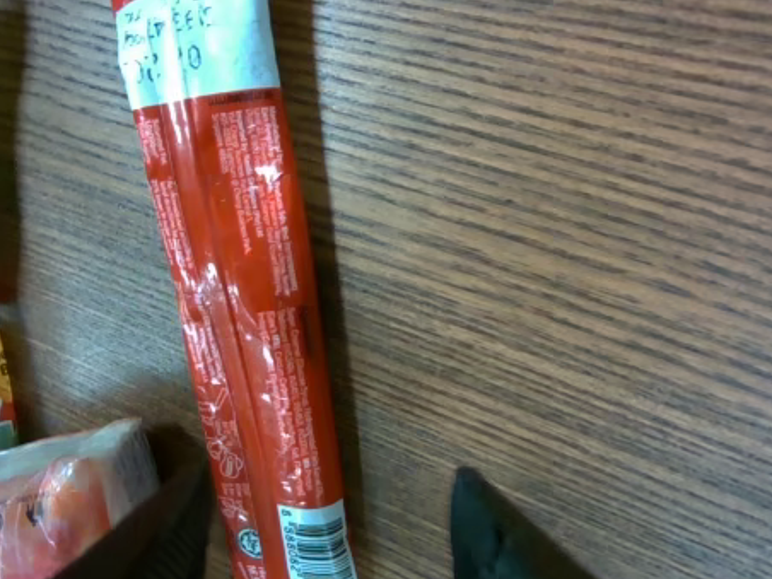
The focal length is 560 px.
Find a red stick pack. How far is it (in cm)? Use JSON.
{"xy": [195, 43], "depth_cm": 9.8}
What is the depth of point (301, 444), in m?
0.112
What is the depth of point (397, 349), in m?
0.112
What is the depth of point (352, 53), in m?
0.105
